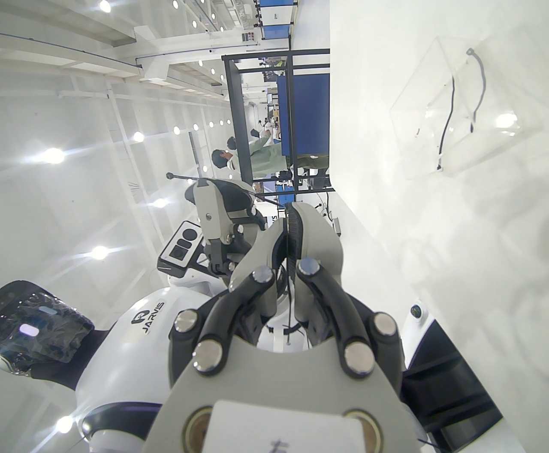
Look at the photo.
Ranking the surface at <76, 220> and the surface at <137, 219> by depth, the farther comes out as the surface at <137, 219>.
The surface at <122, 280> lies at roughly 3.6 metres from the camera.
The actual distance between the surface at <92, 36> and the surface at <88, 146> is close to 2.0 metres.
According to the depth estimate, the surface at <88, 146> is 3.1 metres from the camera.
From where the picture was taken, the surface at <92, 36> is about 3.1 metres away.
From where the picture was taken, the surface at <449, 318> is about 0.2 metres away.
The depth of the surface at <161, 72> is 4.2 metres.
